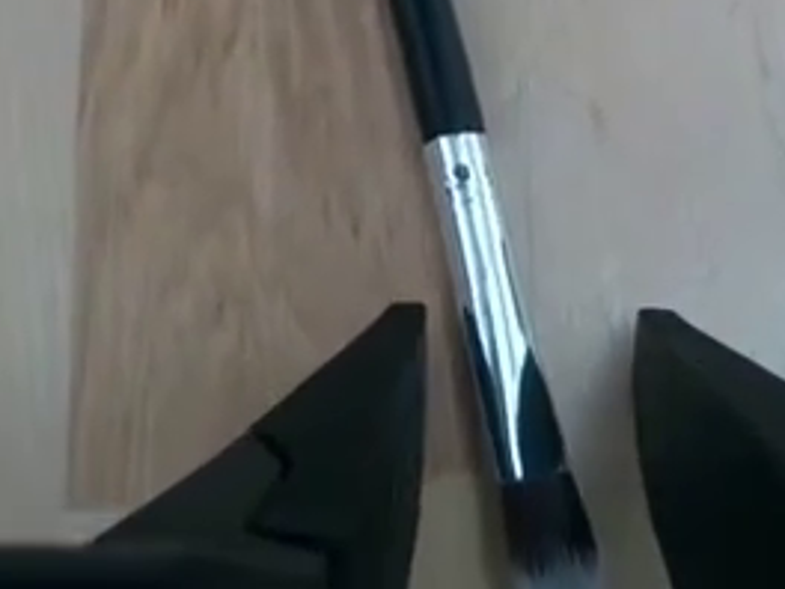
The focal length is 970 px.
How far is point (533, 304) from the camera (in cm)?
11.7
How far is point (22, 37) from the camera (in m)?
0.129
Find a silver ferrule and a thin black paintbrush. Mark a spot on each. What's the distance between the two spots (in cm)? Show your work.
Silver ferrule: at (521, 426), depth ≈ 10.9 cm
Thin black paintbrush: at (542, 510), depth ≈ 10.7 cm
Difference across the image ≈ 0.9 cm
Depth difference = 10.9 - 10.7 = 0.2 cm
Total distance = √(difference across the image² + depth difference²) = √(0.9² + 0.2²) = 0.9 cm
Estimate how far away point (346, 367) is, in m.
0.088
